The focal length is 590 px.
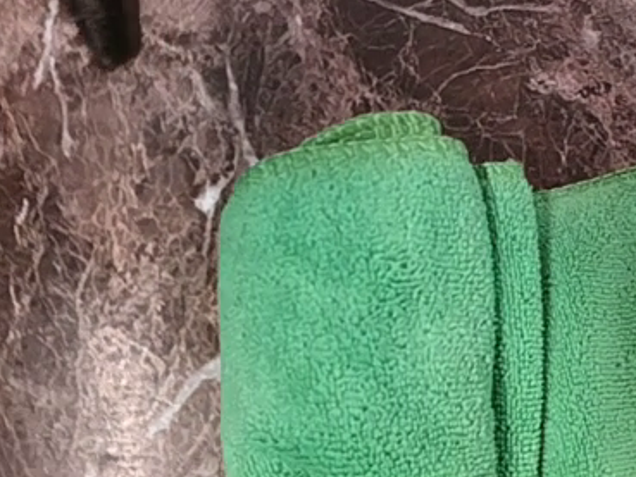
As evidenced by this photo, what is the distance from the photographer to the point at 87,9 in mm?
68

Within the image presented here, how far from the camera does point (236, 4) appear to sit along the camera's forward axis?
190mm

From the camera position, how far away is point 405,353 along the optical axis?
3.71 inches

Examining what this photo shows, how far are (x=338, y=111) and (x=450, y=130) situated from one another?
0.032m

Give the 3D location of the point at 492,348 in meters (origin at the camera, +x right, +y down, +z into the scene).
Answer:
(0.031, 0.020, 0.102)

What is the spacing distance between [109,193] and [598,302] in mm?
133

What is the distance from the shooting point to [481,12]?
6.94 inches

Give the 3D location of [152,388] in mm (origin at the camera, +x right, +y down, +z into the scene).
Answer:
(-41, 37, 139)

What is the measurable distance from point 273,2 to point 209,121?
0.051 meters

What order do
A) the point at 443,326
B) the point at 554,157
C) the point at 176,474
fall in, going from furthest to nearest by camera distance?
the point at 554,157
the point at 176,474
the point at 443,326

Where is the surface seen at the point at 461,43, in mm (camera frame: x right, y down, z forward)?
(44, -60, 172)

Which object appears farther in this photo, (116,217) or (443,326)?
(116,217)

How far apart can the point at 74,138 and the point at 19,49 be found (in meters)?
0.059

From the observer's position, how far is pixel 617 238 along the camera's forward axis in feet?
0.411

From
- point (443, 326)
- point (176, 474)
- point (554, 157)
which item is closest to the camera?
point (443, 326)

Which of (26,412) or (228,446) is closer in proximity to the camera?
(228,446)

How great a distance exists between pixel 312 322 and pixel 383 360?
0.013 metres

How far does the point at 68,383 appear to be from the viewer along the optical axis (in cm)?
14.2

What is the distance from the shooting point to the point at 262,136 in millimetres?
166

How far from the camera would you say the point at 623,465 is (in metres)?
0.103

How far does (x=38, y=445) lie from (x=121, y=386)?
0.029m

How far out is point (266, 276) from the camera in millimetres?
104
